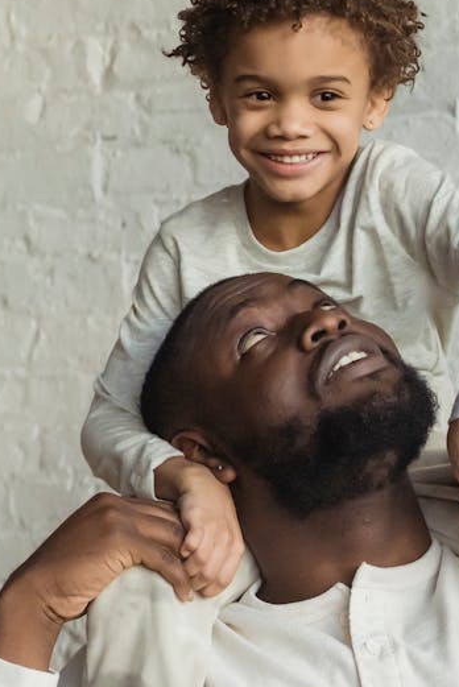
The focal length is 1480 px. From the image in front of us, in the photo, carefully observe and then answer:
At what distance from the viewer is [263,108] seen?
5.59 feet

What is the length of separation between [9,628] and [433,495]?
491mm

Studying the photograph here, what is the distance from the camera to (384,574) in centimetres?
150

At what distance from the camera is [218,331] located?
1.56m

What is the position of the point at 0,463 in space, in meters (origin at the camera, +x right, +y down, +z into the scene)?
(-0.43, 0.23, 2.79)

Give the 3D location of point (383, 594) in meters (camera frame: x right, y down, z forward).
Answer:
(0.16, 0.25, 1.48)

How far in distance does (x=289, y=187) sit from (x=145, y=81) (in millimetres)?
1089

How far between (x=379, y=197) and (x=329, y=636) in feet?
1.78

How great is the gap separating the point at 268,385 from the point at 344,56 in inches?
16.8

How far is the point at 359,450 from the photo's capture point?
4.80 ft

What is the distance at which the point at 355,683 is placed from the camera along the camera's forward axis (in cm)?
142

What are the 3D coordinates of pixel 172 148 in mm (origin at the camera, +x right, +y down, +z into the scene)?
(-102, -347, 2689)

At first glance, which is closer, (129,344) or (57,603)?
(57,603)

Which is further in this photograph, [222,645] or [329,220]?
[329,220]

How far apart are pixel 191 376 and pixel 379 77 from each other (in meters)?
0.47

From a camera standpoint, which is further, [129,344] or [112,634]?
[129,344]

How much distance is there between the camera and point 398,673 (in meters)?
1.41

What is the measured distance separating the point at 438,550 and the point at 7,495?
4.53ft

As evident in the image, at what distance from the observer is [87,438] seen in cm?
172

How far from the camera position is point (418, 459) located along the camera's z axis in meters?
1.64

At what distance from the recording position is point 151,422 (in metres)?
1.67
